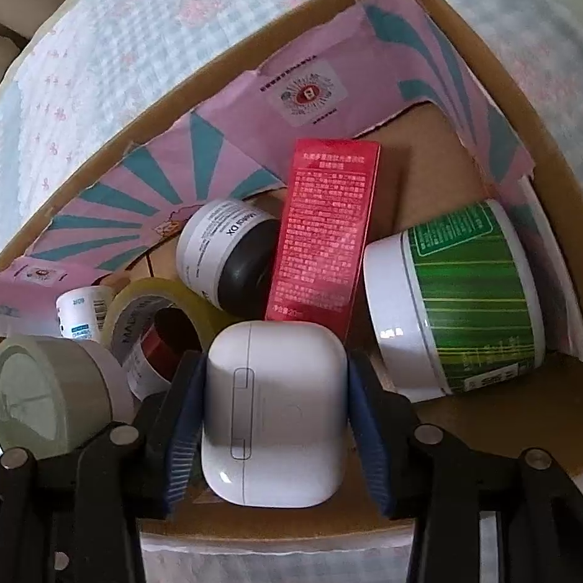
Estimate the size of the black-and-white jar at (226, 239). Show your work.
Real size ~ 5.3 cm
Opposite edges: (214, 305), (235, 199)
Apparent size = sqrt((235 - 214)**2 + (305 - 199)**2) = 108 px
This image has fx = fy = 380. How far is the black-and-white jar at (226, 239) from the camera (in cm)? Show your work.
Depth = focal length * real size / apparent size = 380 * 5.3 / 108 = 18.6 cm
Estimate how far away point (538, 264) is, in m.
0.101
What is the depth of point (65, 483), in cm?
6.3
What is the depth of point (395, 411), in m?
0.085
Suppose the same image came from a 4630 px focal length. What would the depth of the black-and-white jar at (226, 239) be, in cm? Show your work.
Depth = focal length * real size / apparent size = 4630 * 5.3 / 108 = 227.2 cm
